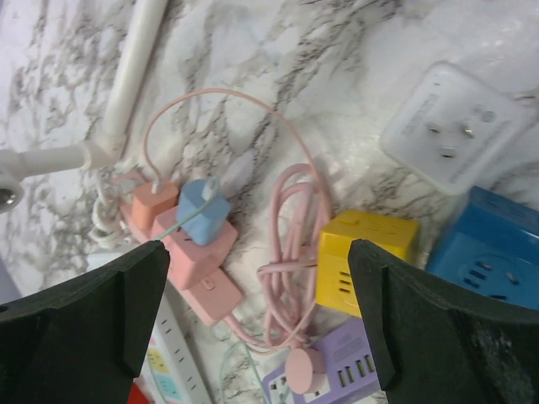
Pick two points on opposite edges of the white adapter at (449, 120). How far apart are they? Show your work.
Physical size ≈ 5.4 cm
Opposite edges: (412, 93), (498, 156)
Size in pixels = √((498 − 412)² + (156 − 93)²) = 107 px
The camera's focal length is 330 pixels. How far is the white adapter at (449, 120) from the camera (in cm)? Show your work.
Distance from the camera = focal length × physical size ÷ size in pixels = 330 × 5.4 ÷ 107 = 16.7 cm
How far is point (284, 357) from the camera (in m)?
0.356
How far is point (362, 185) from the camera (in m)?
0.266
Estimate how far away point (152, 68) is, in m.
0.354
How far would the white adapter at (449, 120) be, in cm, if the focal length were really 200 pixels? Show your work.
Distance from the camera = focal length × physical size ÷ size in pixels = 200 × 5.4 ÷ 107 = 10.1 cm
